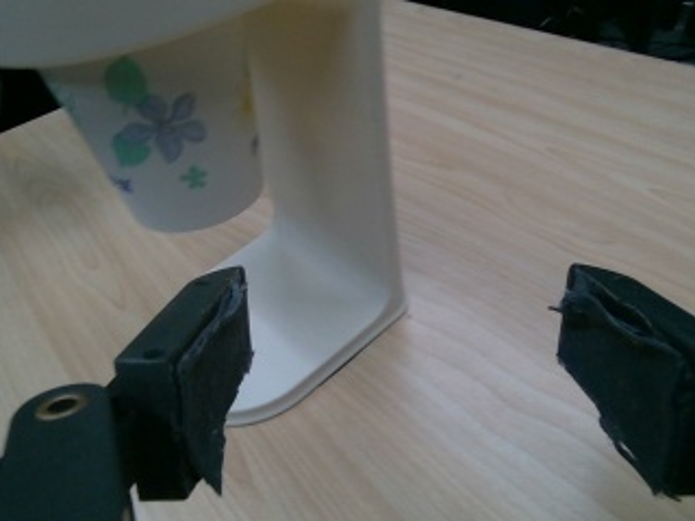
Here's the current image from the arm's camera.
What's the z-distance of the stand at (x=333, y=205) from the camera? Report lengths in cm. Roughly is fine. The camera is 23 cm from the stand at (x=333, y=205).
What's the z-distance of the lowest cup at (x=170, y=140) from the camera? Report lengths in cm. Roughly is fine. The camera is 15 cm from the lowest cup at (x=170, y=140).
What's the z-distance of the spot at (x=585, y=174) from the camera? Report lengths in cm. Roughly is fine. The camera is 32 cm from the spot at (x=585, y=174).
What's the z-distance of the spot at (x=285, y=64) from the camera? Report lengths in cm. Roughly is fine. The camera is 19 cm from the spot at (x=285, y=64).
